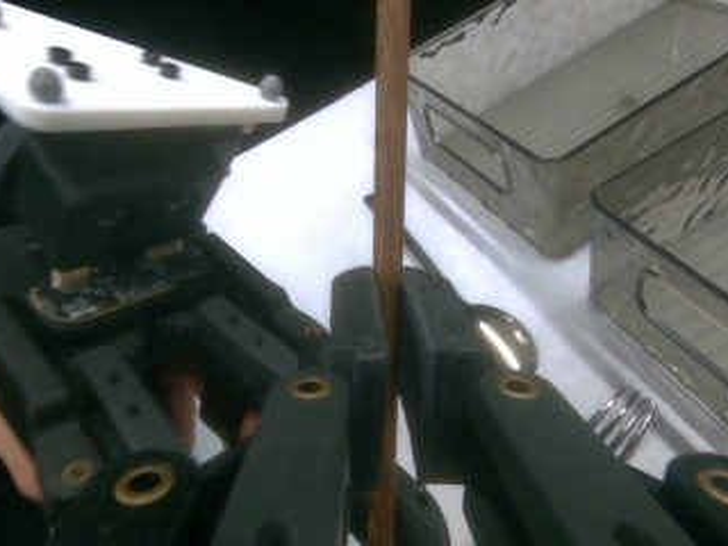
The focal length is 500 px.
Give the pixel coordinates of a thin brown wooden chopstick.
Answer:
[390, 137]

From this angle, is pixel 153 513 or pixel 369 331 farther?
pixel 369 331

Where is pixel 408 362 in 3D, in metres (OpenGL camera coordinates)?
(0.008, -0.015, -0.085)

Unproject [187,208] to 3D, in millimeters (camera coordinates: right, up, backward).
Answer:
(-53, 19, -146)

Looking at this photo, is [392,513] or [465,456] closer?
[465,456]

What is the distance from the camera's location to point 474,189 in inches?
12.96

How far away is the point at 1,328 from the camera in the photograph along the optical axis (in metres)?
0.115

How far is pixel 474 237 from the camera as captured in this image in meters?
0.319

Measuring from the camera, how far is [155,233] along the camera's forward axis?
143 mm

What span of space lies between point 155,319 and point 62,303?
2.5 centimetres

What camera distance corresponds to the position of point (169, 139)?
12.9 centimetres

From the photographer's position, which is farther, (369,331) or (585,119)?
(585,119)

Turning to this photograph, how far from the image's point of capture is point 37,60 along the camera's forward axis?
0.108m

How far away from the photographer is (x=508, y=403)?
6.6cm

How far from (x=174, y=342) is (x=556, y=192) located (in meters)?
0.192

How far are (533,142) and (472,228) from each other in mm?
85

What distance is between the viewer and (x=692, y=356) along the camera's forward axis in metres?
0.206

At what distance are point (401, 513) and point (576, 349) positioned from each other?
18.1cm
